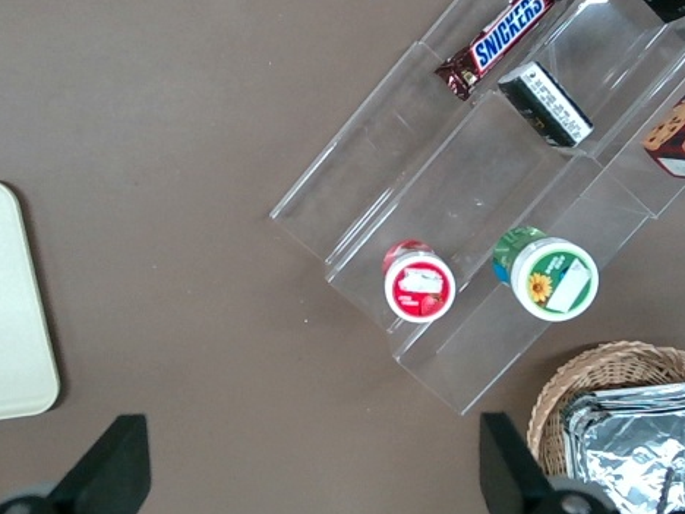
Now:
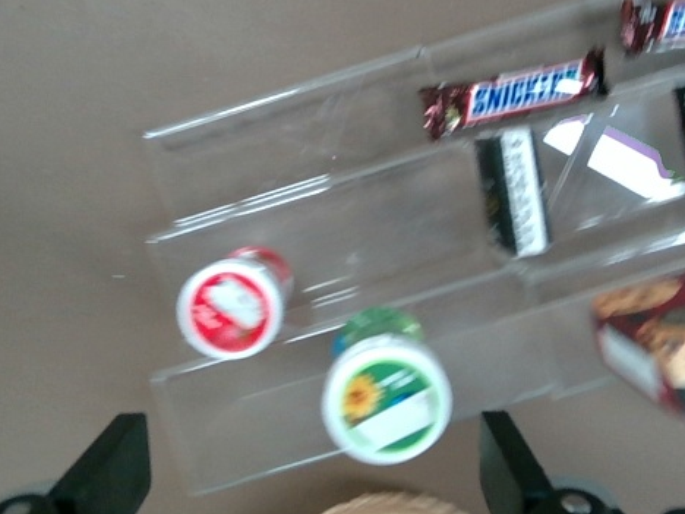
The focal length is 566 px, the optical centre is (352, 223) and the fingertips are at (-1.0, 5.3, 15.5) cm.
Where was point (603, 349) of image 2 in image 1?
[668, 166]
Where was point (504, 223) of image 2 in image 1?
[553, 130]
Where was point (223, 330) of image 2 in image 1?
[424, 302]
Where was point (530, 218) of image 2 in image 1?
[570, 116]
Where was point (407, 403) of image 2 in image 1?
[569, 273]
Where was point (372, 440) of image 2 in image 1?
[561, 307]
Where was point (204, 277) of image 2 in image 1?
[392, 278]
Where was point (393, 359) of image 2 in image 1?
[545, 254]
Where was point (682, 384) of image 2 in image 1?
out of view
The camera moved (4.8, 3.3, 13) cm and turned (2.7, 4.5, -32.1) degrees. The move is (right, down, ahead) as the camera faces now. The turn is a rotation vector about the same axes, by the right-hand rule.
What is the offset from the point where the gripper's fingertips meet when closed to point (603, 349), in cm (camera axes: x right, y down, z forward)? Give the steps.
Match in image 1: (668, 166)
Lens distortion: small, but there's too little parallax to triangulate reliably
Estimated depth ≈ 32.5 cm
Right of the camera = (x - centre x) · depth / focal length = (603 - 352) · 32.5 / 566 = 14.4 cm
Down from the camera = (y - centre y) · depth / focal length = (349 - 223) · 32.5 / 566 = 7.2 cm
From the fingertips = (right, down, depth) - fingertips = (14.4, 7.2, 32.5) - (-1.0, 5.3, 15.5) = (15.4, 1.9, 17.0) cm
Between the fingers? no
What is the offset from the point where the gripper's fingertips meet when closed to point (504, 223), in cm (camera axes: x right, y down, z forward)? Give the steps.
Match in image 1: (553, 130)
Lens distortion: small
Corrected for the turn = (553, 130) rotated by (-2.7, -4.5, 32.1) degrees = (517, 263)
Disparity in y = 263 - 223 = 40 px
Pixels from centre = 263 - 223 = 40 px
Depth = (focal length · move down - pixels from centre · move ahead) / disparity = (566 · 3.3 - 40 · 13) / 40 = (1867.8 - 520) / 40 = 1347.8 / 40 = 33.7 cm
Right of the camera = (x - centre x) · depth / focal length = (504 - 352) · 33.7 / 566 = 9.1 cm
Down from the camera = (y - centre y) · depth / focal length = (223 - 223) · 33.7 / 566 = 0.0 cm
From the fingertips = (right, down, depth) - fingertips = (9.1, 0.0, 33.7) - (-1.0, 5.3, 15.5) = (10.1, -5.3, 18.2) cm
Between the fingers? no
